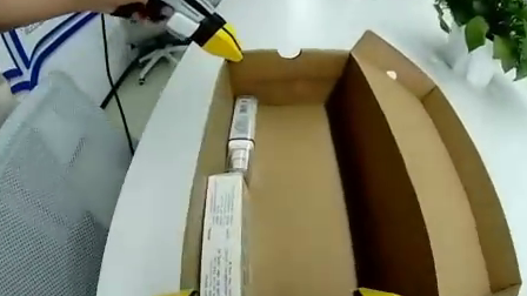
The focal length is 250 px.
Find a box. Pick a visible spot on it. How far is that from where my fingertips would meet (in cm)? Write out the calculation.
Where the fingertips would meet: pixel (295, 285), depth ~ 12.8 cm
Box: pixel (225, 239), depth ~ 16.6 cm
Ahead = object depth - fingertip depth = 16.6 - 12.8 = 3.8 cm
Right of the fingertips ~ -4.6 cm
Down from the fingertips ~ -1.8 cm
Total distance = sqrt(ahead**2 + right**2 + down**2) = sqrt(3.8**2 + (-4.6)**2 + (-1.8)**2) = 6.2 cm
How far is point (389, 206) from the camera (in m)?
0.19
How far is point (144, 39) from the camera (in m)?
1.49
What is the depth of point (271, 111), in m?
0.33
